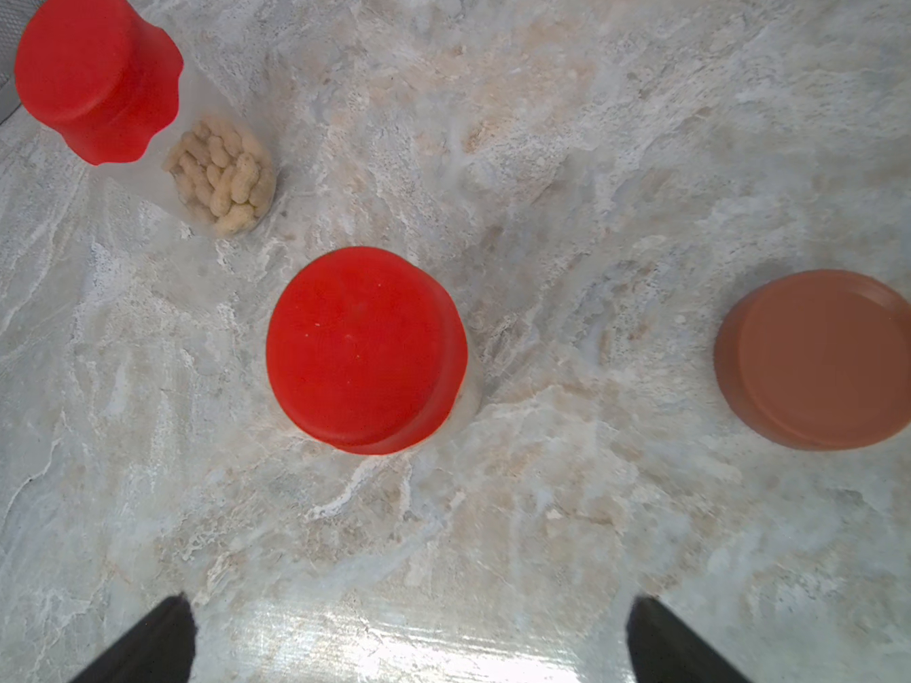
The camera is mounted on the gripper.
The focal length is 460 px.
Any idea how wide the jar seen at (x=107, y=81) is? 0.069 meters.
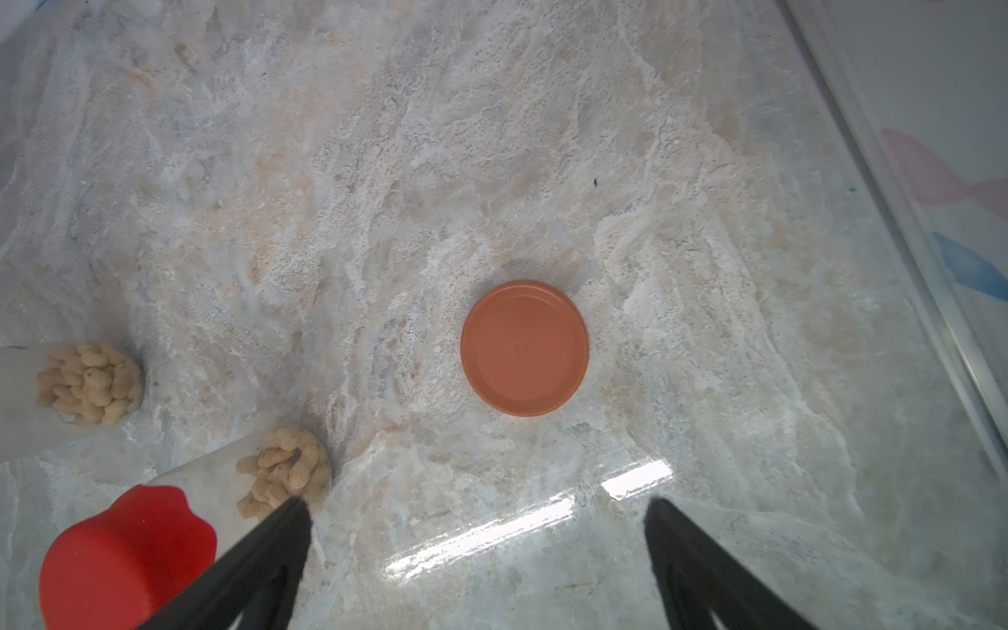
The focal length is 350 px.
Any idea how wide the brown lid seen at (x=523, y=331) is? 0.080 meters.
